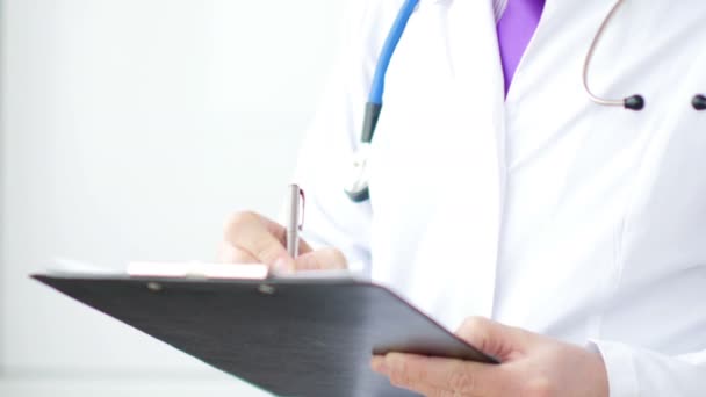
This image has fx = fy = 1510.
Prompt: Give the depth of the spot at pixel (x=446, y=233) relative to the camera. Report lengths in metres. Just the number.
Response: 1.45

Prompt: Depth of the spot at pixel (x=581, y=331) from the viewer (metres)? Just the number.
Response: 1.38

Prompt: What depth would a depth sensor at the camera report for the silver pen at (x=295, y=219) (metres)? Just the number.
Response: 1.43

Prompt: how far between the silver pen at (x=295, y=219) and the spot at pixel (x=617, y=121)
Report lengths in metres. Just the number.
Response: 0.31

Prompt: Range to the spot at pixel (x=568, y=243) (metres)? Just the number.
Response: 1.38

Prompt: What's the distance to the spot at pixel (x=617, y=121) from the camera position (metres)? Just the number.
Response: 1.39

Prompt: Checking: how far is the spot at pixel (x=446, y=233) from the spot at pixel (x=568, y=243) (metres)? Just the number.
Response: 0.13

